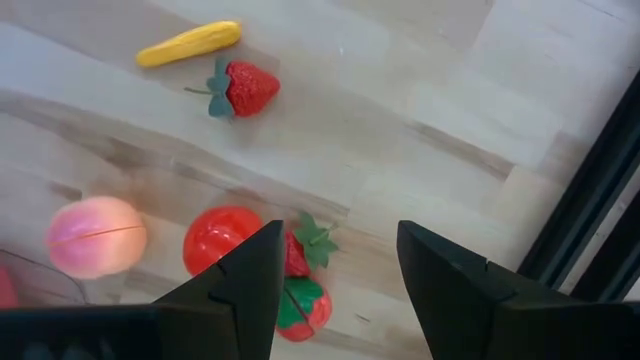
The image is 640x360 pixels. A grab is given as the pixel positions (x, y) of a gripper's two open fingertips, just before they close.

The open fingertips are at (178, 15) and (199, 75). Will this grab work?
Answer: Yes

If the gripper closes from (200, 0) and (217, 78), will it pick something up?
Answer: No

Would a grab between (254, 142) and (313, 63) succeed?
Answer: No

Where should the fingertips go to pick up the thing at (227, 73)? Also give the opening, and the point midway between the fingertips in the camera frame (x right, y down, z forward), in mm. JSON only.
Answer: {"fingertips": [[246, 132], [247, 46]], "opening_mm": 53, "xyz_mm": [-44, -55, 205]}

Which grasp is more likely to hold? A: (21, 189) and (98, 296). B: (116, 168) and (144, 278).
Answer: B

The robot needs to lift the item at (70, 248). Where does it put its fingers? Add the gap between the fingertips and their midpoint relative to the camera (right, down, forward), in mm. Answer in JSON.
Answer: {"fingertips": [[70, 184], [150, 269]], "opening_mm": 75, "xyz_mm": [-138, 33, 217]}

